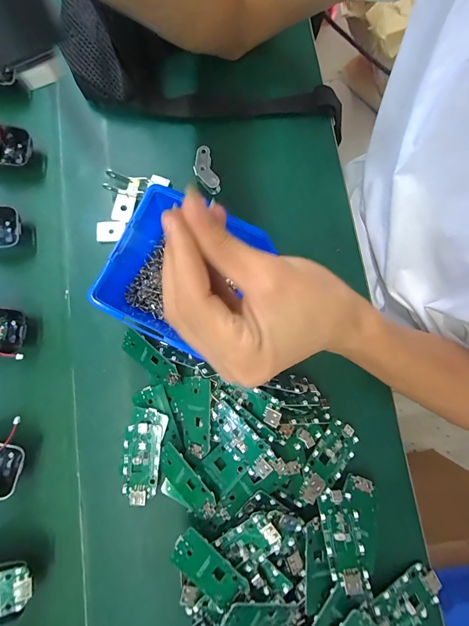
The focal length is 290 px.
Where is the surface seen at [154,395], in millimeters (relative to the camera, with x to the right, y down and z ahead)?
(-73, 72, 267)

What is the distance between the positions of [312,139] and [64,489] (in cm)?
42.6

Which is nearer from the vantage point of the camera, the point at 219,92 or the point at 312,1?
the point at 312,1

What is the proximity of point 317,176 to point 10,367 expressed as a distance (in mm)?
367

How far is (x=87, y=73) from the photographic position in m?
0.248

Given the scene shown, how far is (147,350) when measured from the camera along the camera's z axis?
25.6cm

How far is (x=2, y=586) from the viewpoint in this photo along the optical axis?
0.239m

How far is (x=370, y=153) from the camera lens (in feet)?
0.910

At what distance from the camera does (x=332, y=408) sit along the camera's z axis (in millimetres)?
275

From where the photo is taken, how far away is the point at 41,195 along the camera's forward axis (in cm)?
29.2

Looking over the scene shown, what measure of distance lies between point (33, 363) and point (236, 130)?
0.318 m

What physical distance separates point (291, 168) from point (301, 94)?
8.3cm

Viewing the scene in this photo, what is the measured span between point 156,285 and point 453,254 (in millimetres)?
253

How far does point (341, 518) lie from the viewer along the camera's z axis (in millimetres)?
258

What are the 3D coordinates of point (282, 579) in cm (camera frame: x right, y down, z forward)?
(3.6, 20.3, 24.4)

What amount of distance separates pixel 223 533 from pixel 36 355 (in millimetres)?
226

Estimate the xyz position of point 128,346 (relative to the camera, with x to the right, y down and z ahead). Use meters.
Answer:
(-0.098, 0.028, 0.267)

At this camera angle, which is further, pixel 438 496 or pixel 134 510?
pixel 438 496

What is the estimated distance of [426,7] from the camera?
167 millimetres

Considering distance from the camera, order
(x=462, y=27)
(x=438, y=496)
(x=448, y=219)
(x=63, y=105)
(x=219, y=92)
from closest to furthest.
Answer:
1. (x=462, y=27)
2. (x=448, y=219)
3. (x=63, y=105)
4. (x=219, y=92)
5. (x=438, y=496)

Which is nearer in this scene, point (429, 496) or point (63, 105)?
point (63, 105)

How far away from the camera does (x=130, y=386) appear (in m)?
0.271

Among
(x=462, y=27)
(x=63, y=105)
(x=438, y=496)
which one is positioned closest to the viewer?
(x=462, y=27)
